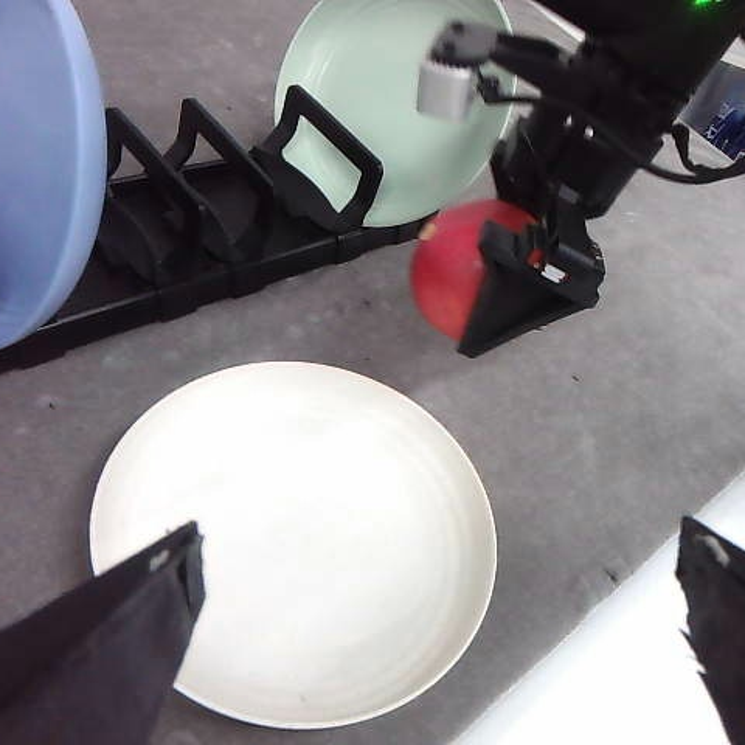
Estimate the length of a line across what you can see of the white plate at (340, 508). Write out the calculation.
Physical size ≈ 20.1 cm
Edges: (191, 384), (409, 699)
Size in pixels = sqrt((409 - 191)^2 + (699 - 384)^2) = 383 px
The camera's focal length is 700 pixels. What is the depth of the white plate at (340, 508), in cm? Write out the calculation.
Depth = focal length * physical size / size in pixels = 700 * 20.1 / 383 = 36.7 cm
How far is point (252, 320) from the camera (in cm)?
47.1
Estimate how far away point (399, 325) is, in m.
0.516
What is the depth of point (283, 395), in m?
0.420
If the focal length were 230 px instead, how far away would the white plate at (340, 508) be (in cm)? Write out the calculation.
Depth = focal length * physical size / size in pixels = 230 * 20.1 / 383 = 12.1 cm
